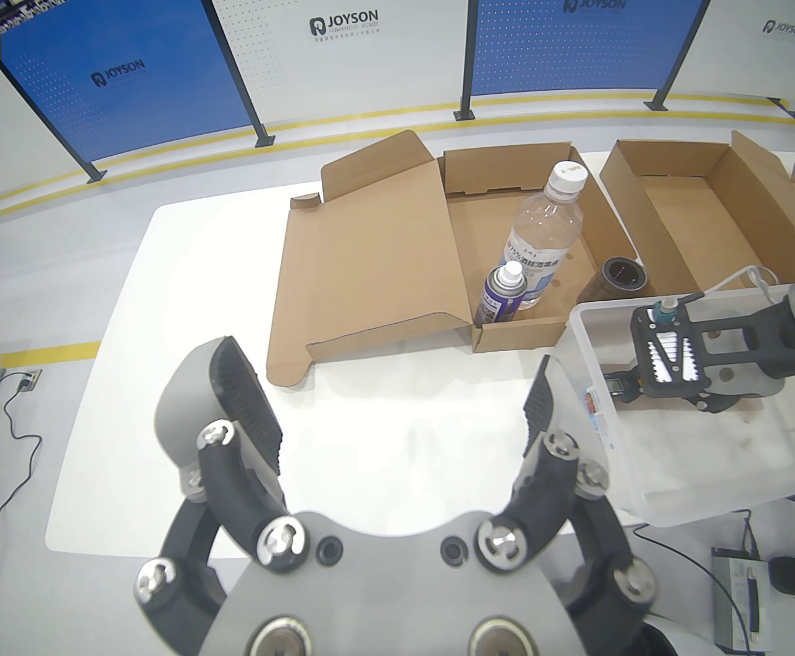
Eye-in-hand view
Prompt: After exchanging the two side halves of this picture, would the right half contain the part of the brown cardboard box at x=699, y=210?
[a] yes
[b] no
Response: b

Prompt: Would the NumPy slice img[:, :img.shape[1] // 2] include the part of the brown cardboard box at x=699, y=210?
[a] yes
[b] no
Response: b

